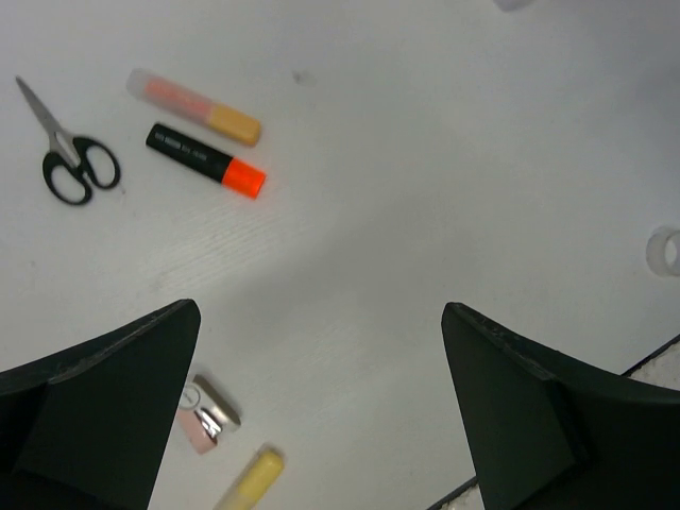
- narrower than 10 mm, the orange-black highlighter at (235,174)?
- no
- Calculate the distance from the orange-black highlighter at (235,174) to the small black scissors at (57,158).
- ~149 mm
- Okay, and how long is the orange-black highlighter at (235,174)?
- ~105 mm
